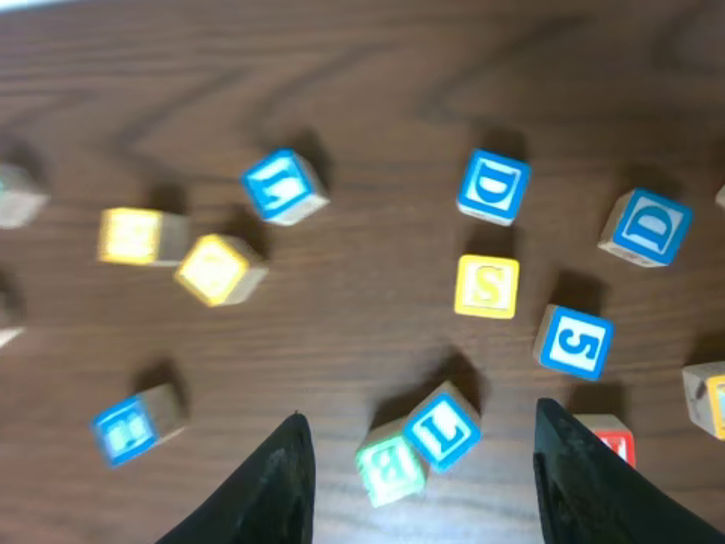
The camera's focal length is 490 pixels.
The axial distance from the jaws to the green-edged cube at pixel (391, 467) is 117 mm.
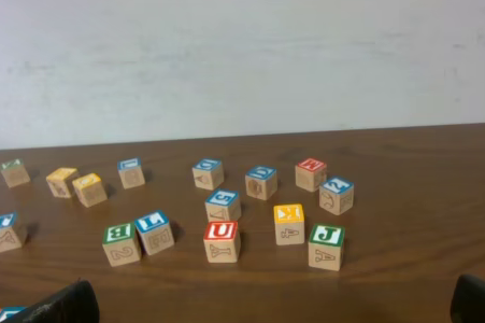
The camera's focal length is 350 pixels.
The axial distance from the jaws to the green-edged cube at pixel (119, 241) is 217 mm.
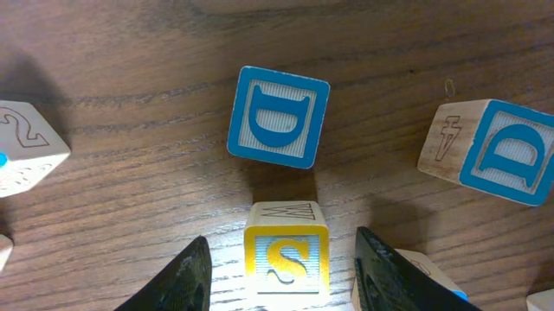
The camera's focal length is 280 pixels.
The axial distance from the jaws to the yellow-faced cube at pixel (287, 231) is 6 mm.
